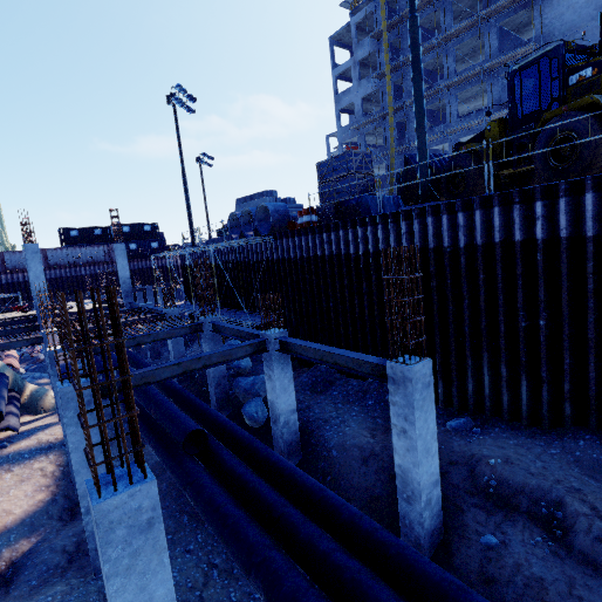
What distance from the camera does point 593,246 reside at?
7.71 metres

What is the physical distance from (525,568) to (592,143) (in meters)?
9.56

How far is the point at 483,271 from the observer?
9822 millimetres

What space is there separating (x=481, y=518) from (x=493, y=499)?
0.55 m

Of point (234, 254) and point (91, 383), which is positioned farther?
point (234, 254)

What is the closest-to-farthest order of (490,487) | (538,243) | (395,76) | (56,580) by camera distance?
(490,487) → (538,243) → (56,580) → (395,76)

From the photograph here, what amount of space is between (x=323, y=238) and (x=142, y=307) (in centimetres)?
1336

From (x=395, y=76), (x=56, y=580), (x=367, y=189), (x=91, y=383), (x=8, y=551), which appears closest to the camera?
(x=91, y=383)

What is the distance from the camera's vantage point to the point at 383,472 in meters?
9.71

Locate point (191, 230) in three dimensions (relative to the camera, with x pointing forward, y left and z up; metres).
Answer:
(27.54, 7.89, 5.16)

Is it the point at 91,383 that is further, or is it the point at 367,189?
the point at 367,189

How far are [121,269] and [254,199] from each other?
10560mm

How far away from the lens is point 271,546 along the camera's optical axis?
22.3 ft

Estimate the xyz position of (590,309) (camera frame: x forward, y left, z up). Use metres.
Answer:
(7.94, -6.40, -0.19)

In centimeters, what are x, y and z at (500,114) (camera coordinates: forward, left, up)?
(2890, -1606, 1501)

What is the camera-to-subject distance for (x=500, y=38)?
3073cm

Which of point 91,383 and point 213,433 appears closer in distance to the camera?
point 91,383

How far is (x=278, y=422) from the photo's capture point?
11257mm

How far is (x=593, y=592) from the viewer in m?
5.72

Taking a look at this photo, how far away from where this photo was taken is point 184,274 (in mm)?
29794

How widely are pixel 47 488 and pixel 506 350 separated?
14784 mm

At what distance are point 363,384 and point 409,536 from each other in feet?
22.7

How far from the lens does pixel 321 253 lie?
15.4 m
